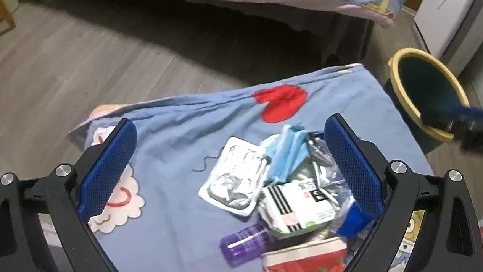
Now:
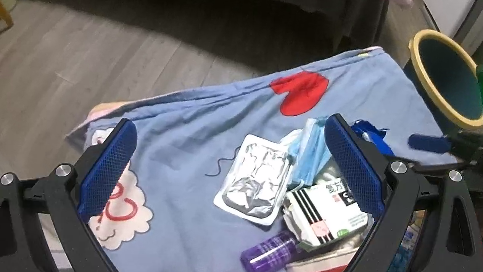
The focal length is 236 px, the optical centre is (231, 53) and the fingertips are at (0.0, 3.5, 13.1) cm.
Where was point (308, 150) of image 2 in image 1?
[283, 152]
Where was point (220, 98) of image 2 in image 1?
[208, 105]
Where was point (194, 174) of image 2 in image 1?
[182, 169]
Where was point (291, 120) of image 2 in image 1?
[271, 126]
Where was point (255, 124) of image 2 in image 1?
[238, 129]
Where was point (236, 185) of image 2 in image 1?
[218, 180]
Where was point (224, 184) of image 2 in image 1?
[208, 178]
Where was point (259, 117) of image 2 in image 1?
[241, 123]
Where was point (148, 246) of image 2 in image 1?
[139, 230]
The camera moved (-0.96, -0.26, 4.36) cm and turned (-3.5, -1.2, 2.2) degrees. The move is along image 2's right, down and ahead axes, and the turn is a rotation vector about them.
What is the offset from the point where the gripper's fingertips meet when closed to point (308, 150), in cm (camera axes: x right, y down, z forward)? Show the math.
In image 1: (283, 152)
Lens distortion: too large to triangulate
Estimated depth ~ 22.3 cm
Right of the camera ~ 8.0 cm
Down from the camera ~ 10.1 cm
From the fingertips = (right, down, depth) - fingertips = (8.0, 10.1, 22.3) - (0.0, 3.5, 13.1) = (8.0, 6.6, 9.2) cm
Would the fingertips close on that exact spot? no
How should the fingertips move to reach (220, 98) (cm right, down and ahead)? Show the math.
In image 1: (208, 105)
Lens distortion: small
Corrected for the turn = (208, 105) rotated by (3.5, 1.2, -2.2) degrees = (215, 91)
Parallax in y = 91 - 98 = -7 px, too small to triangulate
Estimated depth ~ 29.6 cm
Right of the camera = (x - centre x) * depth / focal length = (220 - 231) * 29.6 / 236 = -1.4 cm
Down from the camera = (y - centre y) * depth / focal length = (98 - 53) * 29.6 / 236 = 5.6 cm
From the fingertips = (right, down, depth) - fingertips = (-1.4, 5.6, 29.6) - (0.0, 3.5, 13.1) = (-1.4, 2.1, 16.5) cm
Would the fingertips close on that exact spot? no
